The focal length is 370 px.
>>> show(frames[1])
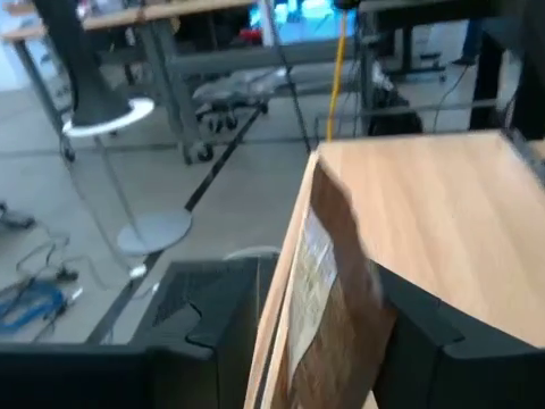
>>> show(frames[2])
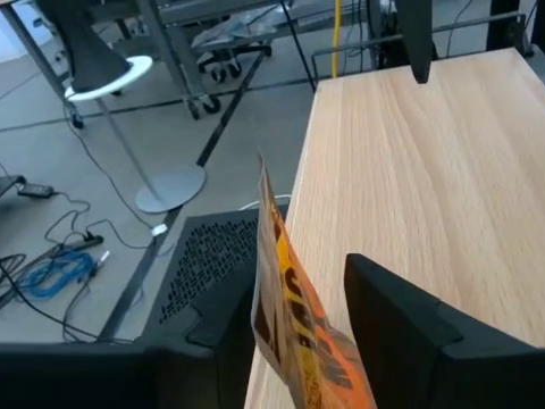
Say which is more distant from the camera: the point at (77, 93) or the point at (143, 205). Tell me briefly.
Probably the point at (143, 205).

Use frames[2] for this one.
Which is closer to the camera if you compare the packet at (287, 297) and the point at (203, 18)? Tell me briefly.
The packet at (287, 297), I think.

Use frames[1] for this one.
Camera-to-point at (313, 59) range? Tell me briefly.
Roughly 2.0 m from the viewpoint.

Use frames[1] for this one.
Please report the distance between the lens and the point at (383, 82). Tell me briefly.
Maybe 2.2 m.

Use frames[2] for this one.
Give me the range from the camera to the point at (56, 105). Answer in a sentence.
It's about 3.4 m away.

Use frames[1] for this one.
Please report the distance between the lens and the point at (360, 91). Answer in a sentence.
It's roughly 2.0 m from the lens.

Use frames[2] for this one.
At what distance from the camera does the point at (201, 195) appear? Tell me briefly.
Approximately 1.9 m.

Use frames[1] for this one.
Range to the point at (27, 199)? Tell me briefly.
Depth: 2.5 m.

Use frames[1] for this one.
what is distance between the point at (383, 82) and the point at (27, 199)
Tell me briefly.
Estimated: 2.5 m.

